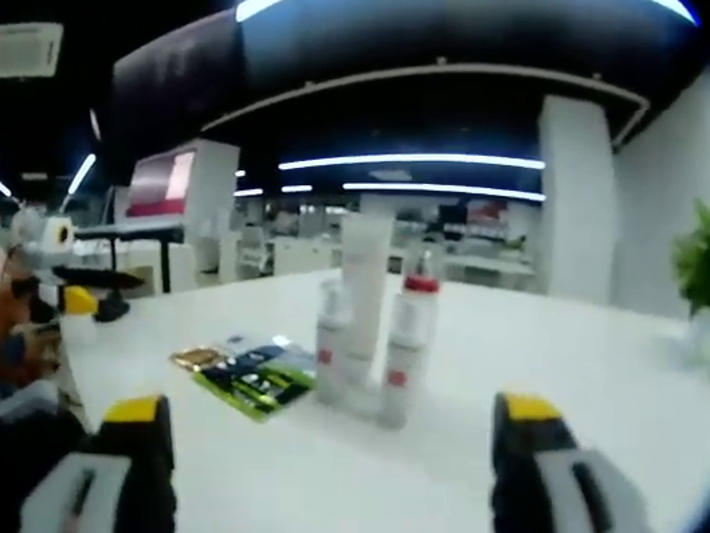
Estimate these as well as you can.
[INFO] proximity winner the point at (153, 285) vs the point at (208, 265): The point at (153, 285)
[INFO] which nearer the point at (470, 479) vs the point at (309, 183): The point at (470, 479)
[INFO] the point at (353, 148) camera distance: 4.67 m
